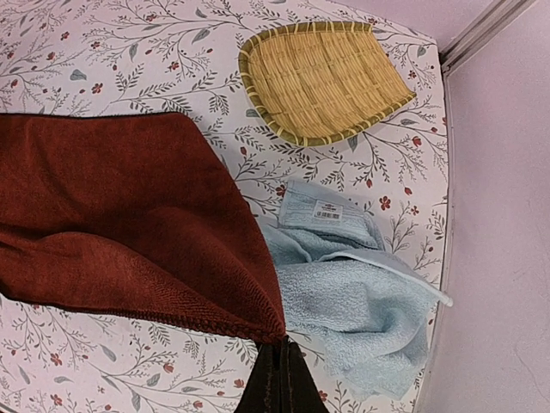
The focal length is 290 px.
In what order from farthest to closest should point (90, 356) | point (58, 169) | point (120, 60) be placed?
point (120, 60) → point (58, 169) → point (90, 356)

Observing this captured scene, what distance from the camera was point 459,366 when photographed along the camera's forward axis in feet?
0.97

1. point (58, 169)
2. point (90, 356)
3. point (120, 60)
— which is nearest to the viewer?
point (90, 356)

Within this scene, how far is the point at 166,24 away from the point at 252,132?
0.21 meters

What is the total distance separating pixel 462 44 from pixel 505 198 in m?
0.27

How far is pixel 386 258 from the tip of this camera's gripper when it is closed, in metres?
0.20

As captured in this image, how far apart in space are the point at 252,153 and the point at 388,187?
17.0 cm

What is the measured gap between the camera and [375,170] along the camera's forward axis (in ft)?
1.14

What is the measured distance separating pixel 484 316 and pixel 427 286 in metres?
0.15

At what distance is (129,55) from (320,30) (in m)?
0.26

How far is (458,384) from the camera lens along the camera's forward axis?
0.28m

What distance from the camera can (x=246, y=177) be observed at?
1.060ft

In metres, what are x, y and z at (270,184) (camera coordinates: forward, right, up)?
(0.326, -0.007, 0.022)

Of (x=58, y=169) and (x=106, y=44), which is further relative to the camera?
(x=106, y=44)

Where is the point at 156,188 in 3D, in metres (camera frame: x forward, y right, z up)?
(0.307, -0.133, 0.019)

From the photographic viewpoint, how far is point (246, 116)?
0.33 meters

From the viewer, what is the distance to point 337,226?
0.955 ft

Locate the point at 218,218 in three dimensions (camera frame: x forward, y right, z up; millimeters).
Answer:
(296, -59, -15)

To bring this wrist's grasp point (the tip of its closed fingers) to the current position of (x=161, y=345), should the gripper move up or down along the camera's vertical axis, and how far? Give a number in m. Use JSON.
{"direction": "down", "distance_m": 0.103}

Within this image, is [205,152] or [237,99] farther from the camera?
[237,99]

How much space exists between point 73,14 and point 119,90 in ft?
0.68

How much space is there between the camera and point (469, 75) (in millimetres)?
384

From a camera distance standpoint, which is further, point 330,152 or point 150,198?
point 330,152

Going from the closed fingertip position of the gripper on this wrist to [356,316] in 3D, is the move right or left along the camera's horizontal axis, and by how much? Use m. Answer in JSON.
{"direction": "right", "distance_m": 0.071}

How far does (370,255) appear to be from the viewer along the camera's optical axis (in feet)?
0.88

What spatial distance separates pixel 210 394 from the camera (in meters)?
0.28

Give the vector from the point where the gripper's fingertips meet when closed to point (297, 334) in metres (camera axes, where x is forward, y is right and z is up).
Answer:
(0.209, 0.022, -0.091)
